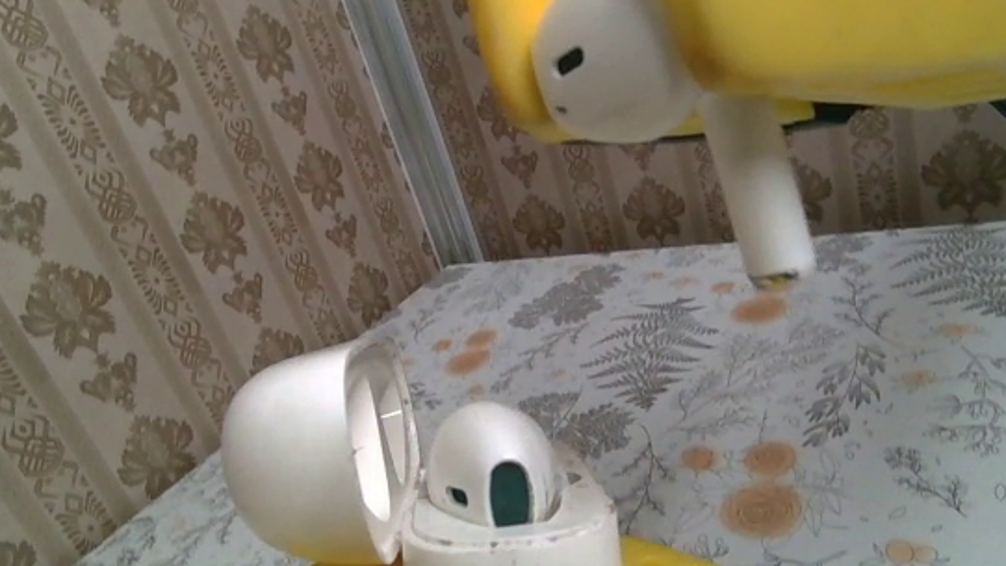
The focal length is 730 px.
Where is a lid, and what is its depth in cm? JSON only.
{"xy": [320, 455], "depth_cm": 6.8}
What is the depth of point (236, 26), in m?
0.666
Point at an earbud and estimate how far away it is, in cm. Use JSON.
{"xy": [617, 82], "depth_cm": 5.8}
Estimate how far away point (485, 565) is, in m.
0.061
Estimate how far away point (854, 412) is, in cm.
40.6
